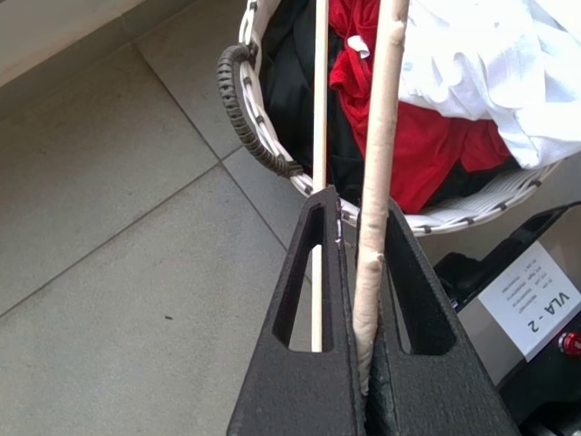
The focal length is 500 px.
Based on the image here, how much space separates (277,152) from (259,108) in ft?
0.146

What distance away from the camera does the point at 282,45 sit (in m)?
0.519

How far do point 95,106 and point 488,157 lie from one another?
57.2 centimetres

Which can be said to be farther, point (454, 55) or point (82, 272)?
point (82, 272)

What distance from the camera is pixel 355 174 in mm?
507

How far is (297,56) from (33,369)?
22.72 inches

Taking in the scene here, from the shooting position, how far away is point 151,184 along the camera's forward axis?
77.0cm

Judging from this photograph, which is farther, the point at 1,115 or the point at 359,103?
the point at 1,115

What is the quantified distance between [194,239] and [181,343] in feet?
0.515

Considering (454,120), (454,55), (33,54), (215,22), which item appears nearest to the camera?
(454,55)

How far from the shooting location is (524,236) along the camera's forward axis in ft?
1.948

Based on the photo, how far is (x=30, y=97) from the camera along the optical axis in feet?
2.423

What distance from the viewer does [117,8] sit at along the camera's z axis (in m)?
0.697

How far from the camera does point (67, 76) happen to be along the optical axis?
75.5cm

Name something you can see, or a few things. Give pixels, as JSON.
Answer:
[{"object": "wooden stick", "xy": [379, 133]}]

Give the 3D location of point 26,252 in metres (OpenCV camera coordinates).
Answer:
(-0.384, 0.050, 0.738)

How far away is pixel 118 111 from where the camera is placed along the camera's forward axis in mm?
771

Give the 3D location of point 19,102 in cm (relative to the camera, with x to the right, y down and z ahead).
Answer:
(-39.1, -16.6, 73.4)
